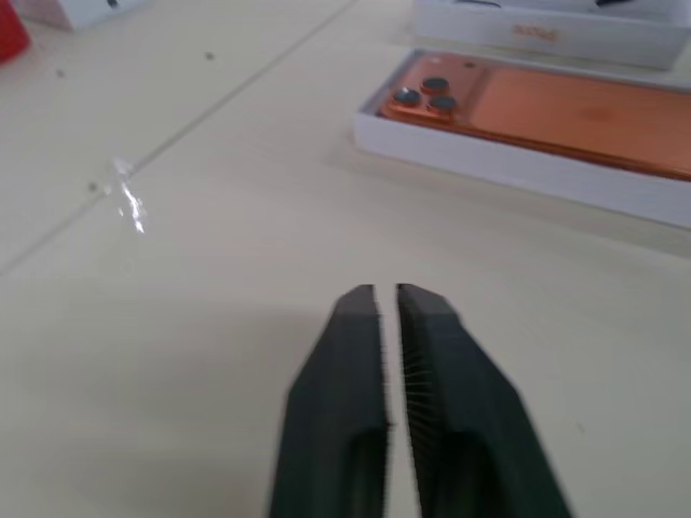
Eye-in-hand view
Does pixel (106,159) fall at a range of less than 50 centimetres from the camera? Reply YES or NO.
YES.

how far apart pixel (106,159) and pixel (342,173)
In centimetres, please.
13.6 centimetres.

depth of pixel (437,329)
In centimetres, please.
7.5 centimetres.

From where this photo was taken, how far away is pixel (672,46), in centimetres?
27.0 centimetres.

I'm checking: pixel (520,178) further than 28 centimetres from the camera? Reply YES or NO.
NO.

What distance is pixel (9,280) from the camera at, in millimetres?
181 millimetres.

